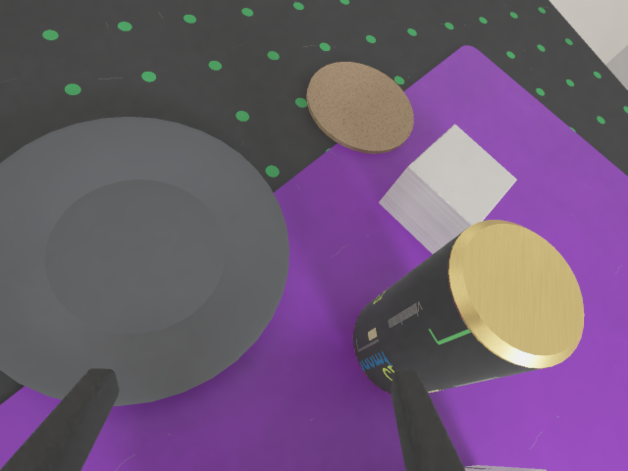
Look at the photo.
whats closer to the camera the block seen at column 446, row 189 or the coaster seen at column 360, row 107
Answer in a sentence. The closer one is the block.
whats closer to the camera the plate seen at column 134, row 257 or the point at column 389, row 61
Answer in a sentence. The closer one is the plate seen at column 134, row 257.
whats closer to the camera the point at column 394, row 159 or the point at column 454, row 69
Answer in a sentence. The closer one is the point at column 394, row 159.
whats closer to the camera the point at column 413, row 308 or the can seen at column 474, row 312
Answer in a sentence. The closer one is the can seen at column 474, row 312.
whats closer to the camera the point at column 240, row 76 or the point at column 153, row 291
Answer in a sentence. The closer one is the point at column 153, row 291.
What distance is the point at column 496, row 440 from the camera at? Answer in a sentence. The point at column 496, row 440 sits about 0.277 m away.
